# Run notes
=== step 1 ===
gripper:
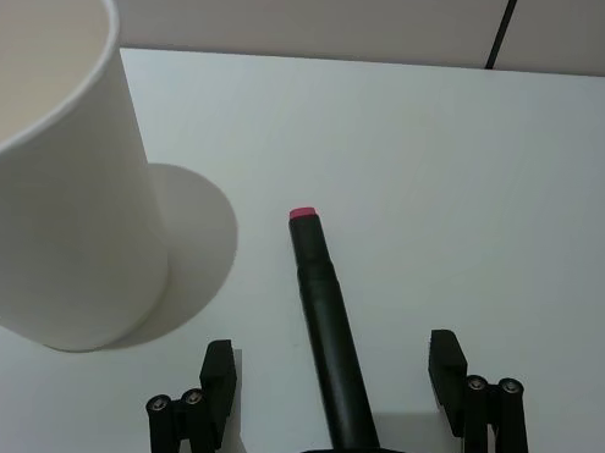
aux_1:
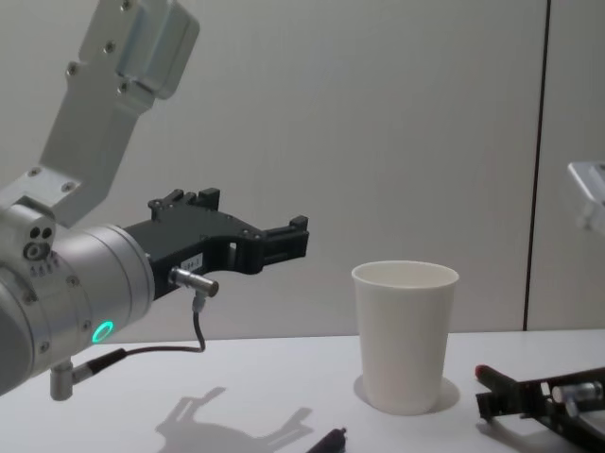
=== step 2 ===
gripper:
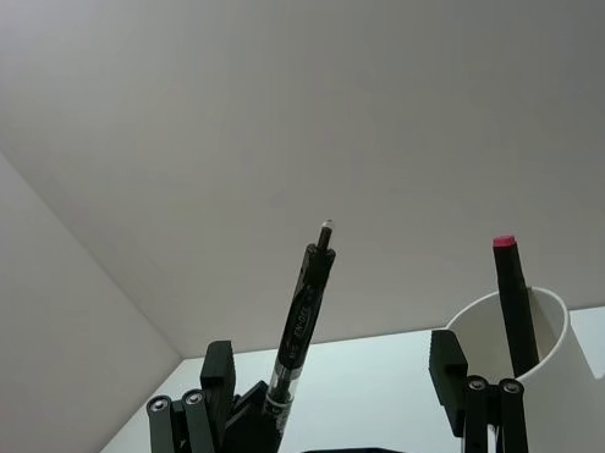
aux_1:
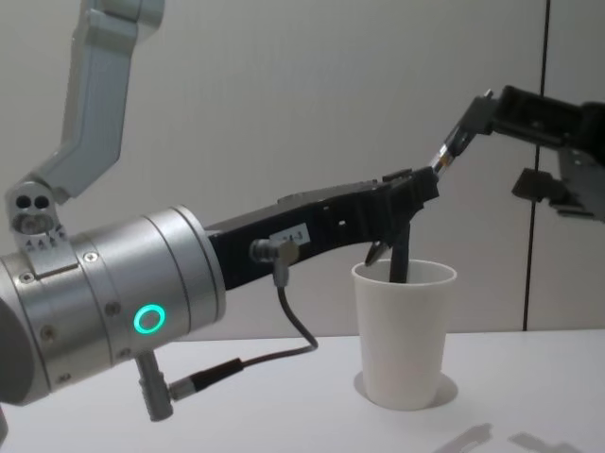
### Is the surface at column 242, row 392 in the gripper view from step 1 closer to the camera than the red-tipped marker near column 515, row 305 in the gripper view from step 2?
Yep

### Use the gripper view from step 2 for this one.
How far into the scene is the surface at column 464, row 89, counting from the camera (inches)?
14.1 in

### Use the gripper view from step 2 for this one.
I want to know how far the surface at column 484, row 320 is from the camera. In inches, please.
13.0 in

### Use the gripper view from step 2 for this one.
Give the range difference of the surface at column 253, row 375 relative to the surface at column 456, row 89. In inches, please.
13.8 in

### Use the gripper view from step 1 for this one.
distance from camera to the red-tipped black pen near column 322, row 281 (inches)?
7.5 in

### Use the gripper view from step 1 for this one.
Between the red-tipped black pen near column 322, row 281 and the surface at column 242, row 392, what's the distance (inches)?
2.1 in

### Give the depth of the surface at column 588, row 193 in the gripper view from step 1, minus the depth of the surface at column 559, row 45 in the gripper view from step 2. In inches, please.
-3.1 in

